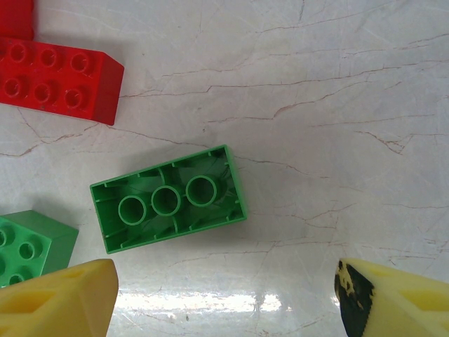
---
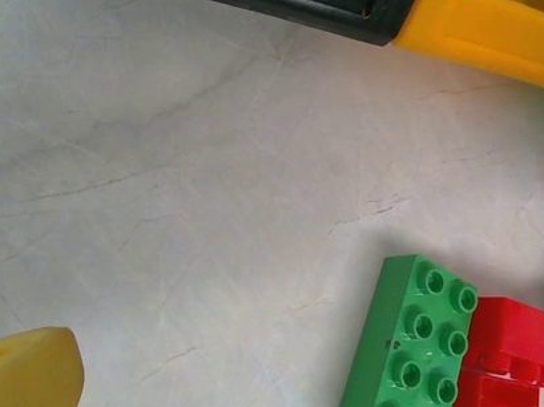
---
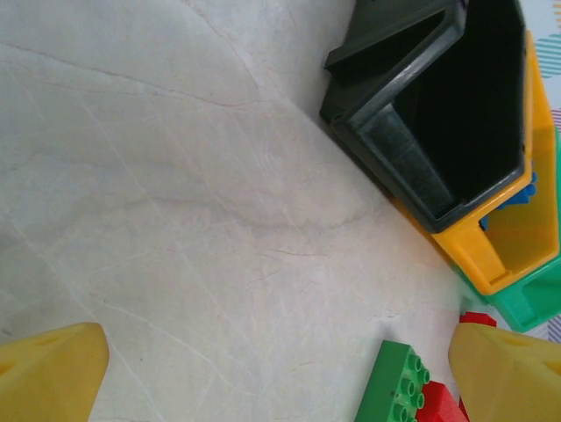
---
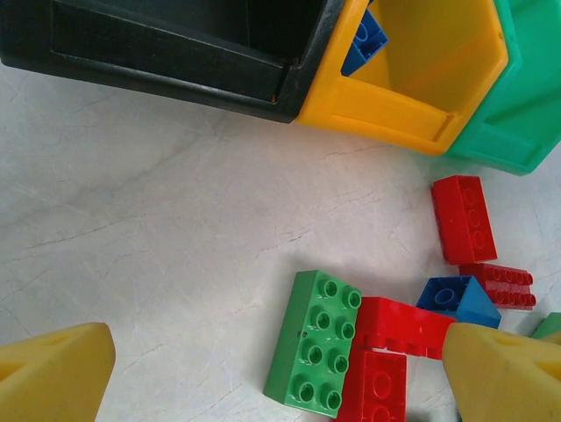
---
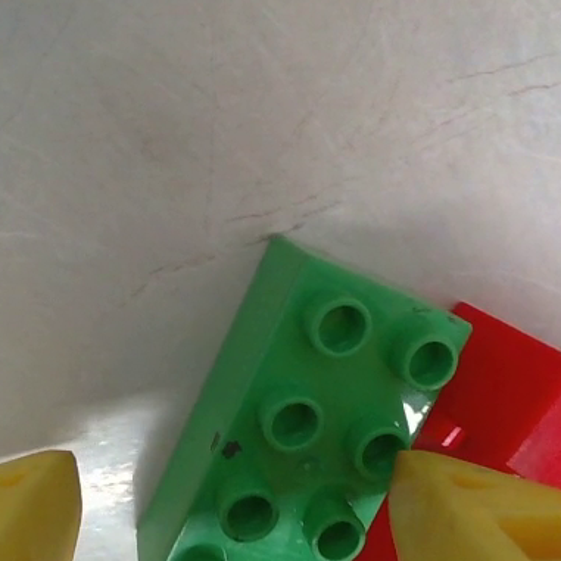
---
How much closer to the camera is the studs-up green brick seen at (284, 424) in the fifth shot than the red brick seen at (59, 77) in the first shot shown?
37 millimetres
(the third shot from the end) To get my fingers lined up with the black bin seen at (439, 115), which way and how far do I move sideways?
129 millimetres to the right
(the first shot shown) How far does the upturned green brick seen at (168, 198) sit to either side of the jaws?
26 millimetres to the left
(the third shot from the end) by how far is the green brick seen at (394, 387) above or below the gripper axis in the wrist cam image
112 millimetres down
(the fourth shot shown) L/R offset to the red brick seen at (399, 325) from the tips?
64 millimetres to the right
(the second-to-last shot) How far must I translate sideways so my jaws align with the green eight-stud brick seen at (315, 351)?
19 millimetres to the right
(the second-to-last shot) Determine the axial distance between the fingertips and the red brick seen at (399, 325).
67 millimetres
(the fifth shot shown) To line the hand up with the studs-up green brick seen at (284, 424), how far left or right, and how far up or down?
8 millimetres to the right, 11 millimetres up
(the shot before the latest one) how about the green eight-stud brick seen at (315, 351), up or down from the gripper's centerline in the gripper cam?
down
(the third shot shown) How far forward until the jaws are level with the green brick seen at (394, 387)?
70 millimetres
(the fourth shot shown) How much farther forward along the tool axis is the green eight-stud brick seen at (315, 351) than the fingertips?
49 millimetres
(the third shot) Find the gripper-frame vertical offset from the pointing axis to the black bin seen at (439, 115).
22 millimetres up
